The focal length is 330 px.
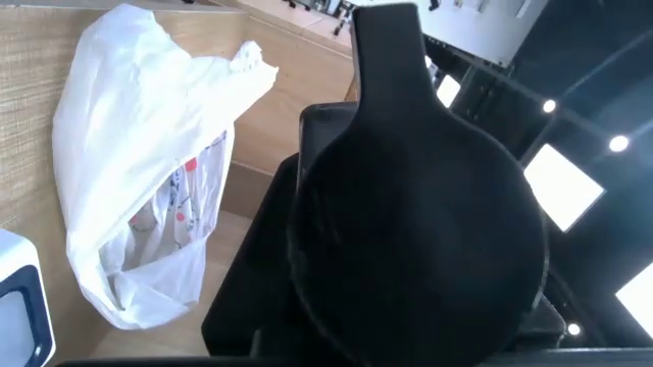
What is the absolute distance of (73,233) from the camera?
0.279 metres

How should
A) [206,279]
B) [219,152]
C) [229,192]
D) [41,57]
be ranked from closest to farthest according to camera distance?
[41,57] → [219,152] → [206,279] → [229,192]

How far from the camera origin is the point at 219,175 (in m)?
0.458

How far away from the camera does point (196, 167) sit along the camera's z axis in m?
0.448

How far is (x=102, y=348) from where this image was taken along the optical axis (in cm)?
45.6

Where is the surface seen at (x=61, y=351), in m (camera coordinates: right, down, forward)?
(-0.331, 0.216, 0.416)

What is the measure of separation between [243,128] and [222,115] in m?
0.499

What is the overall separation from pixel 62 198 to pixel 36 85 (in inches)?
3.64

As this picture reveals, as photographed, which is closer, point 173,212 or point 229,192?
point 173,212

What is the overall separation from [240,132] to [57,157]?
521 mm

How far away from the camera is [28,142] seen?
248 mm

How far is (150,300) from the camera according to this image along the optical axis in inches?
15.00

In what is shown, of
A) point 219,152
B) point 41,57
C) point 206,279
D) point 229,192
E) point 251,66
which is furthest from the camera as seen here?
point 229,192

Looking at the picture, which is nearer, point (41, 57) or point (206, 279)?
point (41, 57)

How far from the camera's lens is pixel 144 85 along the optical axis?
25.2cm

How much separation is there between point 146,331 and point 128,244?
0.543 feet

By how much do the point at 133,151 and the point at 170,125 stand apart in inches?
1.38

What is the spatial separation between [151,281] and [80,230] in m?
0.138

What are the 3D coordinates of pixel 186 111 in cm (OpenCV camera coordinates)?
(-11.1, -5.4, 26.6)

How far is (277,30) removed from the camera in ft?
2.239

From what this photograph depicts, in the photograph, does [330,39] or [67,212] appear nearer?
[67,212]

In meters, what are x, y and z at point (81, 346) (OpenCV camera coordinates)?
(-0.333, 0.228, 0.452)

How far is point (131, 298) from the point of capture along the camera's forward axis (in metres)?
0.369
